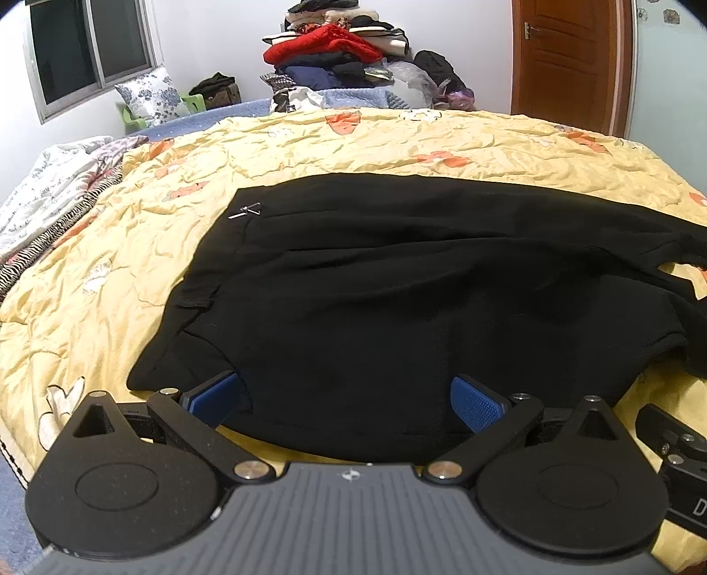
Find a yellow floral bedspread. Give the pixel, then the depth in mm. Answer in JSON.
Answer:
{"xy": [133, 288], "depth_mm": 320}

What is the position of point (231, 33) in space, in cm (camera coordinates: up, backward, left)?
(224.5, -199.0, 100.3)

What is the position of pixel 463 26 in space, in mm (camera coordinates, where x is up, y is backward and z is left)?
(1969, -1673, -828)

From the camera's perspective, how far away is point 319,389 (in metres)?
0.205

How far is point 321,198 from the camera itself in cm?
38.5

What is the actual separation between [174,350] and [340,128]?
60.5 cm

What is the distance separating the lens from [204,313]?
26.5cm

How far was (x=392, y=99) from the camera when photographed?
1005 mm

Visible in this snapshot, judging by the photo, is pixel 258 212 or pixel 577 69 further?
pixel 577 69

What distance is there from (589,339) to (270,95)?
292.5cm

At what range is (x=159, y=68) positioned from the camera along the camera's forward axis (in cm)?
168.2

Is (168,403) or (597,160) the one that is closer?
(168,403)

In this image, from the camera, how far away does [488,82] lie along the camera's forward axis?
1.919m

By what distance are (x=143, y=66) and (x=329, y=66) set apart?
162.9 cm

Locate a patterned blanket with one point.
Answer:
[49,208]

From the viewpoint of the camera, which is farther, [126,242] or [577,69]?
[577,69]

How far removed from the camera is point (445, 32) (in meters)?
1.742

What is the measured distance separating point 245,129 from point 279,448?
2.589 feet

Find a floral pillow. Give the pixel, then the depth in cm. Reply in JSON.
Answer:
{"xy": [153, 100], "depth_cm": 166.0}

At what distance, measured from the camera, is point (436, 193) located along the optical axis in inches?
14.72
